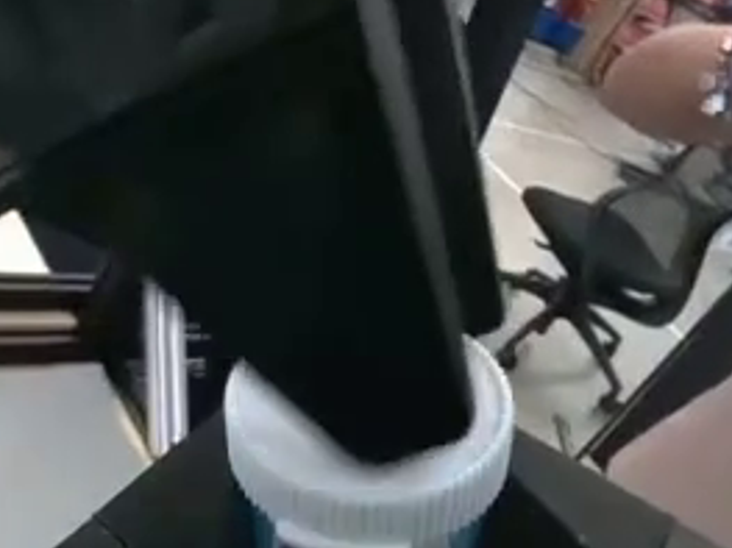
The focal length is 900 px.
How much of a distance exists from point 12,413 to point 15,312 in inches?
3.43

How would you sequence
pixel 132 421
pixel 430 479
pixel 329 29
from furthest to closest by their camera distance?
1. pixel 132 421
2. pixel 430 479
3. pixel 329 29

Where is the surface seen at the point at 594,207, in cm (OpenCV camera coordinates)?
(71.5, -21.1, 295.8)

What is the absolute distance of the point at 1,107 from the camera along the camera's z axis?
0.062m

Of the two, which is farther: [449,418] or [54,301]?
[54,301]

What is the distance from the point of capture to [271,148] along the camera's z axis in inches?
2.50

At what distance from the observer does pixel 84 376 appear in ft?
1.961

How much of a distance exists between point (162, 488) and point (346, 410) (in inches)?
0.73

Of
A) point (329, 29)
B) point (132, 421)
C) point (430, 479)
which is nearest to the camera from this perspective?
point (329, 29)

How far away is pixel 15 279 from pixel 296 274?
1.966 feet

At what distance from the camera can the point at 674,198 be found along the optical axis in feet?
10.536

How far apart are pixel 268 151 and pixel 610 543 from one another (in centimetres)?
4.0

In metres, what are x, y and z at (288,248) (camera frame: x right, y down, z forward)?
(-0.006, -0.002, 0.068)

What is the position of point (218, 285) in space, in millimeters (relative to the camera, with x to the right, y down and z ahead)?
(-12, 1, 69)

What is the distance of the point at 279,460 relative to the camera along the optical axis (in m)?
0.080

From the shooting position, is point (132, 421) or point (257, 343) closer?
point (257, 343)

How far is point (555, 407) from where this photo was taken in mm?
2770

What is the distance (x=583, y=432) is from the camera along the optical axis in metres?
2.735

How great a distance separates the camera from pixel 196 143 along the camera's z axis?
6.3cm

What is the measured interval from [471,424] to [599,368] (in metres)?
3.129

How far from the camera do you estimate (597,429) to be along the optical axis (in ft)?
9.136

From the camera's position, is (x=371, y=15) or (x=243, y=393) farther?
(x=243, y=393)
